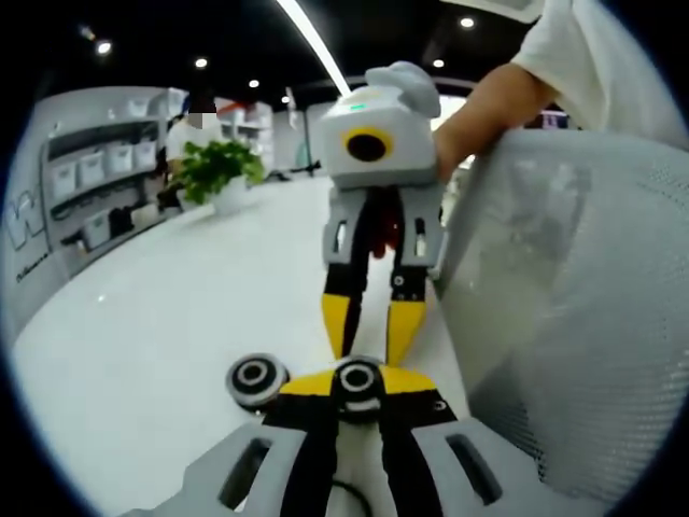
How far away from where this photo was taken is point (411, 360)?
152 mm

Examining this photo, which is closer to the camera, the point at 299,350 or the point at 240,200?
the point at 299,350

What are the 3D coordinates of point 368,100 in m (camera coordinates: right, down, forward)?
(0.009, -0.095, 0.109)

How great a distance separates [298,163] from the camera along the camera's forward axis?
6.307 ft

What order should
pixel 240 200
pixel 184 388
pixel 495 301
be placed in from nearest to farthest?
pixel 184 388, pixel 495 301, pixel 240 200

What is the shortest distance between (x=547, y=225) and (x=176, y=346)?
34.2 centimetres

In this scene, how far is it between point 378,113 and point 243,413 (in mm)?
197

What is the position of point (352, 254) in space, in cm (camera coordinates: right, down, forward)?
(0.0, -0.7, 15.7)

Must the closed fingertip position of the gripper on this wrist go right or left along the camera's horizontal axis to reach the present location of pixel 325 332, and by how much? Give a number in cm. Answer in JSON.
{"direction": "left", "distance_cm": 2.6}

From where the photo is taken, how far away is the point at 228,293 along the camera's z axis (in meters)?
0.248

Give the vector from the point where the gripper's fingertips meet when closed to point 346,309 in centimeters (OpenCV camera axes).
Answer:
(-0.8, -2.9, 3.1)

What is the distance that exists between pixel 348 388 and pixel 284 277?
18.9cm

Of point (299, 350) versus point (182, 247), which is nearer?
point (299, 350)

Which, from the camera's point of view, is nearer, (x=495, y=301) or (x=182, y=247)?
(x=495, y=301)

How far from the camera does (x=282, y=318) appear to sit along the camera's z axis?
205 mm

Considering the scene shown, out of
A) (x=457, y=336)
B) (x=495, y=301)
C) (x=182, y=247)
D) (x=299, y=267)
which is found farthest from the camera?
(x=182, y=247)

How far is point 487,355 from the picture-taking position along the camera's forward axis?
0.147 m

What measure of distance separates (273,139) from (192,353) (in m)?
5.245

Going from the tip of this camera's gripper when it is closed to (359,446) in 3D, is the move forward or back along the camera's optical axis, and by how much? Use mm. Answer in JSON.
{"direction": "back", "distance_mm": 19}

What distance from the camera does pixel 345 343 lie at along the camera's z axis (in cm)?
14.7

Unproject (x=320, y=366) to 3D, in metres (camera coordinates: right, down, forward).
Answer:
(-0.023, 0.073, 0.151)

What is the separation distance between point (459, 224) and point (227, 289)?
0.975 feet

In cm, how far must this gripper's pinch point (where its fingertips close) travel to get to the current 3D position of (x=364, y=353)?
4.7

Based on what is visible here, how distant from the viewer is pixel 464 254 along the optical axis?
0.232m

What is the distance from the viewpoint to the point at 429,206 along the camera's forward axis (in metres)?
0.146

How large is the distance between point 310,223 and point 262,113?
438.8 cm

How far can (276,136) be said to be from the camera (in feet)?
14.020
